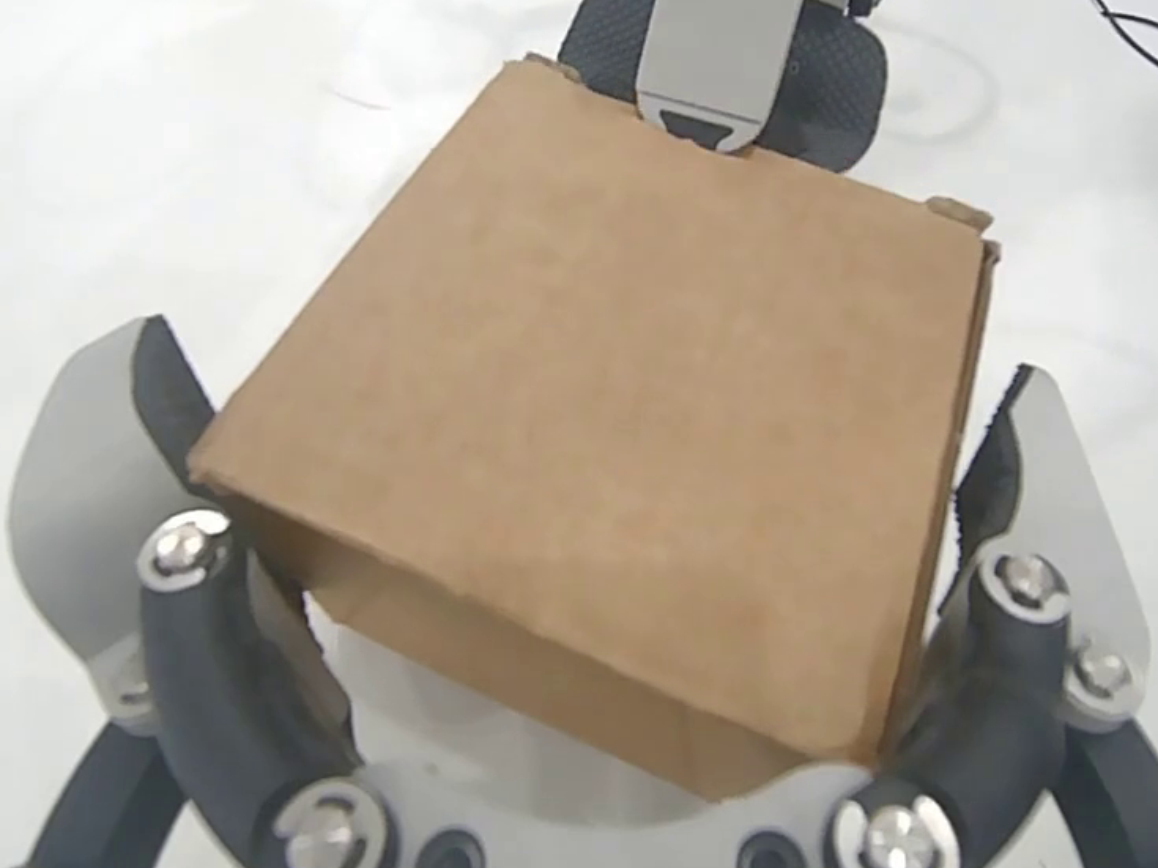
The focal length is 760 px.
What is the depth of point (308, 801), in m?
0.060
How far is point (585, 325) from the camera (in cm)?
9.5
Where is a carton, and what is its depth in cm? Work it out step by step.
Pixel: (619, 377)
Endpoints: (296, 315), (942, 540)
Size in pixels = √((942 - 296)² + (540 - 315)²) = 684 px
True size ≈ 8.2 cm
Distance from the camera = focal length × true size / size in pixels = 760 × 8.2 / 684 = 9.1 cm
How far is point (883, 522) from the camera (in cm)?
8.6
